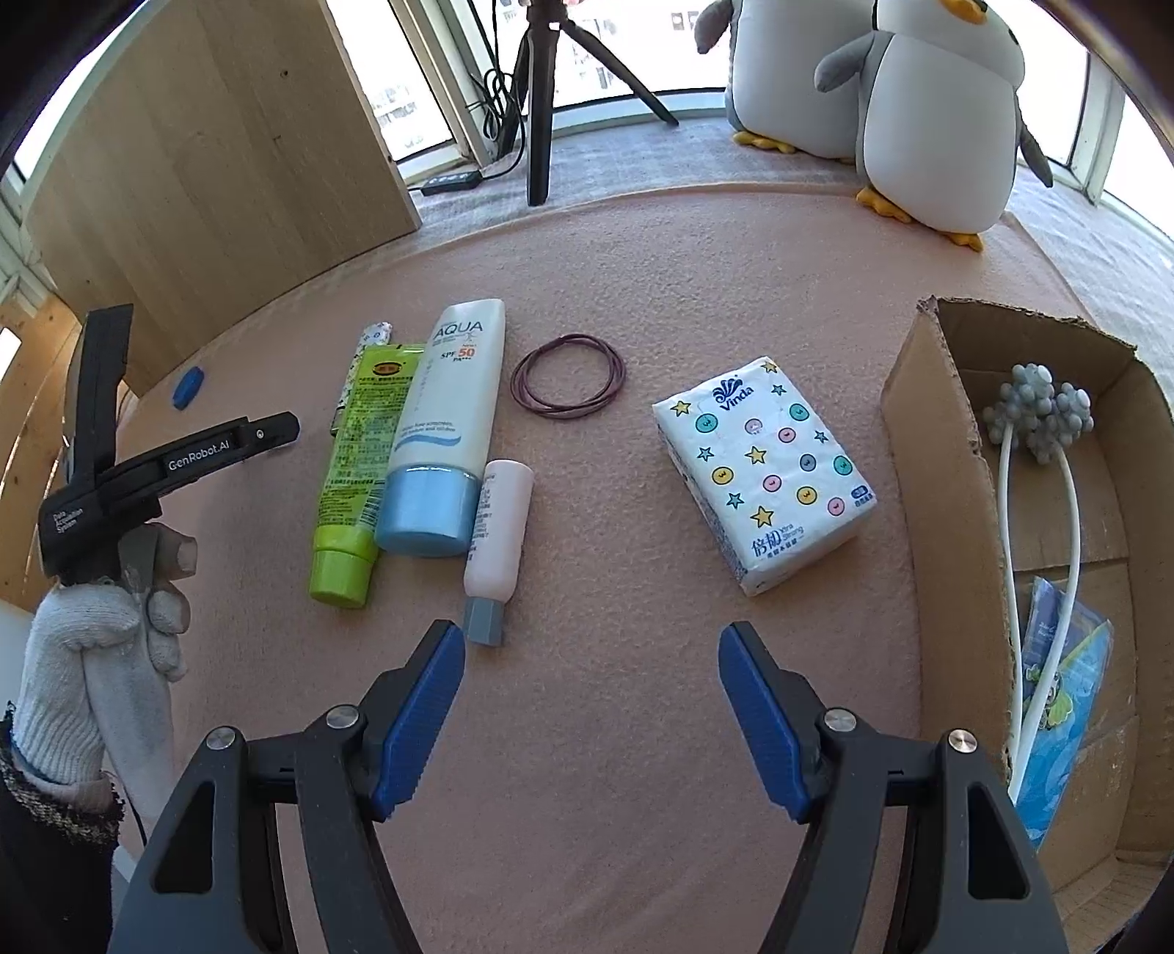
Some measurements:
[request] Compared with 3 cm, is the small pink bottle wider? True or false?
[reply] false
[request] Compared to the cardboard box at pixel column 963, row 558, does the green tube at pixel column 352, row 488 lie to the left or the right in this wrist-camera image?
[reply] left
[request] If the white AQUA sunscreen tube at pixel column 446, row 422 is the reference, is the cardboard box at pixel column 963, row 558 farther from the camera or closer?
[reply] closer
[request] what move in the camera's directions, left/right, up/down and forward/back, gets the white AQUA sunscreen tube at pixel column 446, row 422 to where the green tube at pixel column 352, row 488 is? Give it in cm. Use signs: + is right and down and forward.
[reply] [-5.4, 2.6, 1.6]
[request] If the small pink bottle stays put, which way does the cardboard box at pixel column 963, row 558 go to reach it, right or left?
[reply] left
